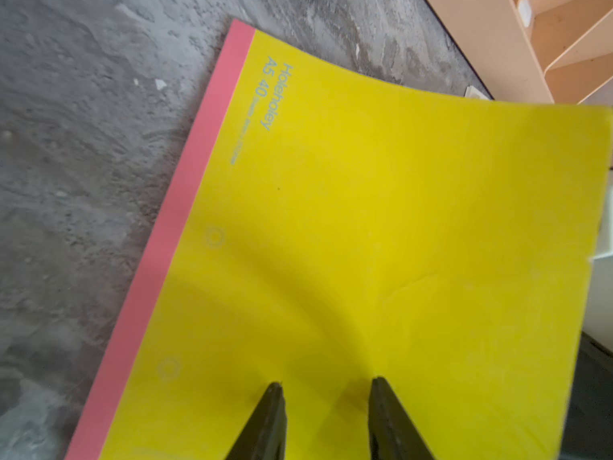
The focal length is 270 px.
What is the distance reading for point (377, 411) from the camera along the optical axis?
78 millimetres

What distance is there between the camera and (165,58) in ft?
0.35

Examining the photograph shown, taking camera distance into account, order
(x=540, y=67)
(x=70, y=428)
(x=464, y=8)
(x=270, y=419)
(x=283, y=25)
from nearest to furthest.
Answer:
(x=270, y=419)
(x=70, y=428)
(x=283, y=25)
(x=464, y=8)
(x=540, y=67)

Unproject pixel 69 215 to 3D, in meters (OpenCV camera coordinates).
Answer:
(-0.077, -0.004, 0.095)

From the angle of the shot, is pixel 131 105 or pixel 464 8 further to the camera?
pixel 464 8

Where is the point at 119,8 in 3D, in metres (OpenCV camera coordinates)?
(-0.062, -0.070, 0.099)

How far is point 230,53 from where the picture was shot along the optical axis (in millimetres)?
118

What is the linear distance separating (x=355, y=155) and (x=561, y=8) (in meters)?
0.26

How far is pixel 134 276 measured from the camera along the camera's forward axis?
105mm

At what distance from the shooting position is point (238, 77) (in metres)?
0.12

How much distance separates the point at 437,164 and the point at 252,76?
0.279 feet

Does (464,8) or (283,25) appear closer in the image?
(283,25)

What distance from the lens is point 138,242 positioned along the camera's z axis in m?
0.11

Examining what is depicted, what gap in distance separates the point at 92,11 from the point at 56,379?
11.4cm

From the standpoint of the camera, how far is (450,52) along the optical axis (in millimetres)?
213

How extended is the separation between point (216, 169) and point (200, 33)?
0.163 feet

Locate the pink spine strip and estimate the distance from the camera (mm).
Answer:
[165, 259], 108 mm

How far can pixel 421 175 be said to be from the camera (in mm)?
106
